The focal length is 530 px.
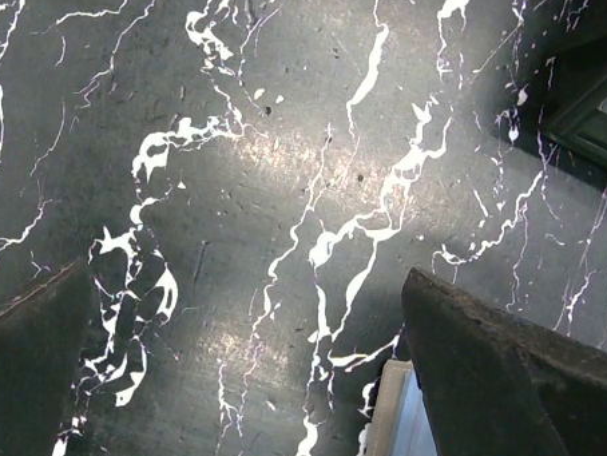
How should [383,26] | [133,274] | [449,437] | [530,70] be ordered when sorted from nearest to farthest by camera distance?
[449,437] < [133,274] < [383,26] < [530,70]

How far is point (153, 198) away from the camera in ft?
0.899

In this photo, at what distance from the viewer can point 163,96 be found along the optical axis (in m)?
0.272

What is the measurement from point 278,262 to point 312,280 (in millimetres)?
21

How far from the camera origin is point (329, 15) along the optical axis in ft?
0.946

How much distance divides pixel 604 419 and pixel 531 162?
10.84 inches

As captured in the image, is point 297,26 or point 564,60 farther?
point 564,60

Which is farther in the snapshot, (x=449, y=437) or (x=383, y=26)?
(x=383, y=26)

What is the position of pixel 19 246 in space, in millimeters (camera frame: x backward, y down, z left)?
(-261, 10, 148)

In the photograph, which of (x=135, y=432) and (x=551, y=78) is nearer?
(x=135, y=432)

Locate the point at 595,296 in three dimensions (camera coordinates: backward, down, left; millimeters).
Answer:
(-333, 41, -175)

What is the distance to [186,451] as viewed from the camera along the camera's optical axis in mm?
286

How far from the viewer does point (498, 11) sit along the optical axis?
30.9 cm

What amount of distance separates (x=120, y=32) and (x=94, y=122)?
0.162 ft

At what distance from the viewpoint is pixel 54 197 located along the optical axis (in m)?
0.263

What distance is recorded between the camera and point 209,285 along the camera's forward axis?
0.283 meters

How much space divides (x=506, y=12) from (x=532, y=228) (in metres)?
0.126

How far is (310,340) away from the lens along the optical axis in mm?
297

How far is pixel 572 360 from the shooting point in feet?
0.286

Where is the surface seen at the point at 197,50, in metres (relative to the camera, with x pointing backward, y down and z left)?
(-0.274, -0.095, 0.057)

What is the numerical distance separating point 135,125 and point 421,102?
0.524 feet

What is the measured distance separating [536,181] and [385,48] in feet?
0.389

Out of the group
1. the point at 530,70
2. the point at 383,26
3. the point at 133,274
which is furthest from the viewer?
the point at 530,70
